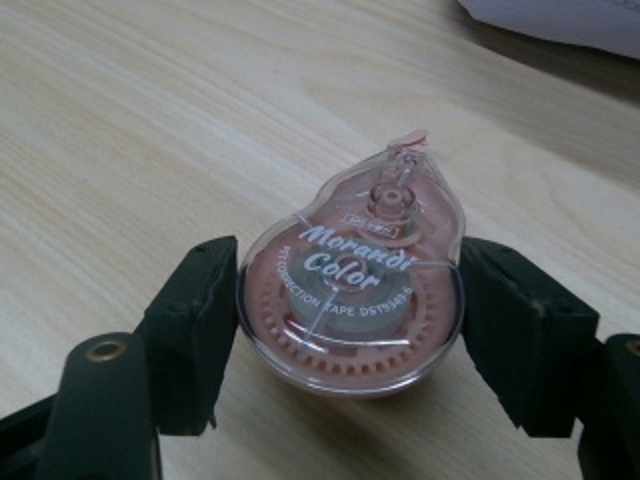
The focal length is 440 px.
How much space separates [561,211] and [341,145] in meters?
0.077

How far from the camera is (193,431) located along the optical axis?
0.230 feet

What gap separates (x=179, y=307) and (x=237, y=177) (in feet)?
0.297

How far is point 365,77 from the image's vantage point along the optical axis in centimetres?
17.2

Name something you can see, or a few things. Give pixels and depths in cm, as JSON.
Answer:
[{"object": "little pink correction tape dispenser", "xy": [353, 301], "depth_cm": 8.7}]

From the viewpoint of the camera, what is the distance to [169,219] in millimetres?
145

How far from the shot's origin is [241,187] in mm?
150

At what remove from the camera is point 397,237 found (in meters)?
0.096

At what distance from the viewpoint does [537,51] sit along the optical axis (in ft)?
0.583

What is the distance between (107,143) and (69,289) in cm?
5.7

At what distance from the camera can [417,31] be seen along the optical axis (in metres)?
0.182

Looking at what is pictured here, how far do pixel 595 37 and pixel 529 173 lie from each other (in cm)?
5.9

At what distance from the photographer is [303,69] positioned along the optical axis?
0.572 ft

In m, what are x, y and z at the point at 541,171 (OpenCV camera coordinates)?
(0.077, -0.024, 0.152)

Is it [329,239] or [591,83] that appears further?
[591,83]

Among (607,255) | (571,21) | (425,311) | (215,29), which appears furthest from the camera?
(215,29)

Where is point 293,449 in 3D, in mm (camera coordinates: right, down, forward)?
(-7, 55, 114)

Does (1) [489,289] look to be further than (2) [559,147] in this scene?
No
